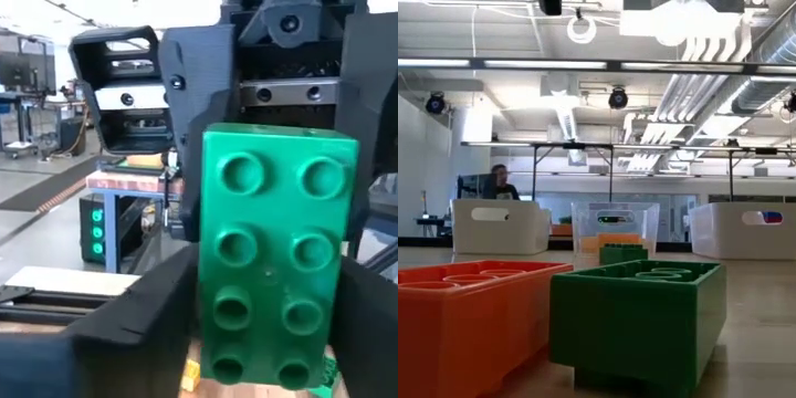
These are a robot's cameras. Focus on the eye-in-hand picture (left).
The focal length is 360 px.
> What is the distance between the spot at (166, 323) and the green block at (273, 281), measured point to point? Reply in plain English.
Straight-line distance, the spot at (166, 323) to the green block at (273, 281): 0.028 metres.
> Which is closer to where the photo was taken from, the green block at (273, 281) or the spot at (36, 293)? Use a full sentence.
Depth-wise, of the green block at (273, 281) and the spot at (36, 293), the nearer is the green block at (273, 281).
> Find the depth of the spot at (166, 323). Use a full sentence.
The photo places the spot at (166, 323) at a depth of 0.070 metres.
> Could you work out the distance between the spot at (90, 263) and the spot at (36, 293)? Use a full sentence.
The spot at (90, 263) and the spot at (36, 293) sit about 2.052 metres from each other.
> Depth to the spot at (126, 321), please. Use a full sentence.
The depth of the spot at (126, 321) is 0.064 metres.
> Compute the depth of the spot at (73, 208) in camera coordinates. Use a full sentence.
The spot at (73, 208) is at a depth of 3.736 metres.
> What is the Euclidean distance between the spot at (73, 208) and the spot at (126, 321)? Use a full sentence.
The distance separating the spot at (73, 208) and the spot at (126, 321) is roughly 3.879 metres.
